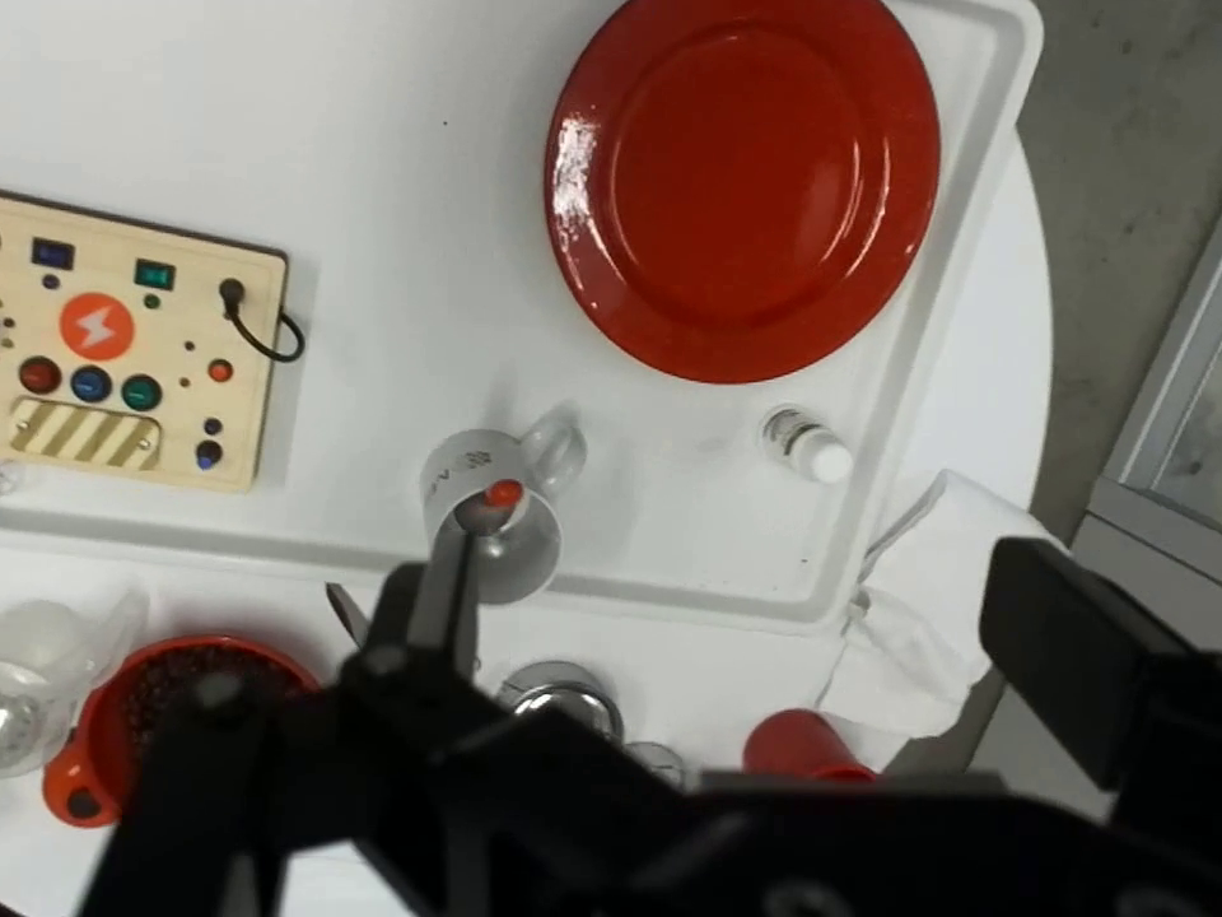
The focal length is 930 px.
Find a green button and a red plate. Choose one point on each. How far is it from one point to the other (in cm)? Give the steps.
Green button: pixel (139, 392), depth ≈ 54.2 cm
Red plate: pixel (745, 161), depth ≈ 58.9 cm
Offset across the image ≈ 39.1 cm
Depth offset = 58.9 - 54.2 = 4.7 cm
Total distance = √(offset across the image² + depth offset²) = √(39.1² + 4.7²) = 39.4 cm
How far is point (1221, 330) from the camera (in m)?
1.59
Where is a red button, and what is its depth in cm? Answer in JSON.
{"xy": [37, 371], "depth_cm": 53.0}
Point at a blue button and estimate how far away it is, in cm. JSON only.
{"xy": [88, 383], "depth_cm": 53.6}
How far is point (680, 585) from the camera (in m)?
0.69
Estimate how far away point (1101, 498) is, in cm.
169.2
